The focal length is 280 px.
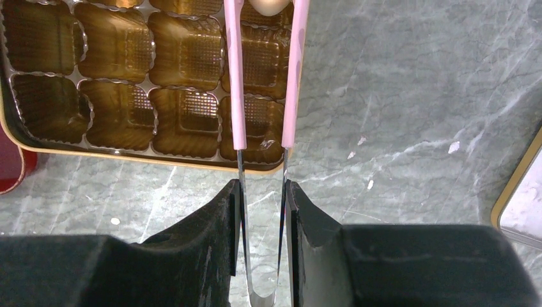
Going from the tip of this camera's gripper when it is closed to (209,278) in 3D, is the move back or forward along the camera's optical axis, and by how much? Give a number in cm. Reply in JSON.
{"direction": "back", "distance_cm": 7.8}

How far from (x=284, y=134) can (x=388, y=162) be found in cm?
13.2

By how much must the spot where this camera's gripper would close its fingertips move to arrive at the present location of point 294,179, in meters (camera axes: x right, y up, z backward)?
(0.021, -0.005, -0.088)

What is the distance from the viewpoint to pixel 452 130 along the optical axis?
0.23 metres

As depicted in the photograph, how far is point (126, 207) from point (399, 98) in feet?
0.82

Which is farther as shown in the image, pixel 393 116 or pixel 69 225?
pixel 69 225

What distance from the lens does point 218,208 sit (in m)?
0.10

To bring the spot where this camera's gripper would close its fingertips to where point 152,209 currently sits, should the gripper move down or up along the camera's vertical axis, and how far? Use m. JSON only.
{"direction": "down", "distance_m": 0.032}

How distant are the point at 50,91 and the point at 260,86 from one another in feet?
0.49

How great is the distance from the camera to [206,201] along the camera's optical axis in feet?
0.79

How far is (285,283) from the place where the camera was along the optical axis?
0.26 meters

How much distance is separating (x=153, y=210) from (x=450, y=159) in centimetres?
26.0

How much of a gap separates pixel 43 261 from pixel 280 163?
15.0cm

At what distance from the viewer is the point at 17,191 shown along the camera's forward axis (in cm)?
24.0

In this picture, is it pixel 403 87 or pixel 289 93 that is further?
pixel 403 87

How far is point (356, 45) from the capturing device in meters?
0.21

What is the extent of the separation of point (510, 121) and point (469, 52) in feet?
0.23

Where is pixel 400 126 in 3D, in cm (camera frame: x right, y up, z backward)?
(10.2, 2.1, -22.8)

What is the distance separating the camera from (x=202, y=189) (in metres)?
0.24

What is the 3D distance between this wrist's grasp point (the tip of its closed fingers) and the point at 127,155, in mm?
93

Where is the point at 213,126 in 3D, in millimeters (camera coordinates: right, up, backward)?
(-49, 20, -217)

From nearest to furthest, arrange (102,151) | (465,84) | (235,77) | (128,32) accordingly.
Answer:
(235,77) < (102,151) < (128,32) < (465,84)

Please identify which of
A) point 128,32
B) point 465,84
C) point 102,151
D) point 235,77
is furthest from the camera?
point 465,84

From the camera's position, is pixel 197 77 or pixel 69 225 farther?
pixel 69 225

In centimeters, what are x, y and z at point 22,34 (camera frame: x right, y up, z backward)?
(-15.7, 7.3, -17.0)

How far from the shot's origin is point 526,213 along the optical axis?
0.24 metres

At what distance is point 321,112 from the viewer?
225 millimetres
